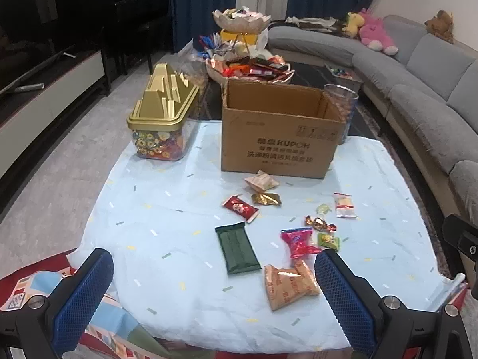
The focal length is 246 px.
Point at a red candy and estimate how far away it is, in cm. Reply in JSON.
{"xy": [240, 208], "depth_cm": 43.5}
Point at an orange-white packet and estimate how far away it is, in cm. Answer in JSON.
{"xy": [289, 285], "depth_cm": 31.3}
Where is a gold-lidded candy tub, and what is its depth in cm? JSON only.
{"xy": [163, 117], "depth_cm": 48.2}
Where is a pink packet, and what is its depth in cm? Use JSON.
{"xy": [298, 242], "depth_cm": 36.3}
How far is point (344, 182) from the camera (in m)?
0.503
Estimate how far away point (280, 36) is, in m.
1.771
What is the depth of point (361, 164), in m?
0.549
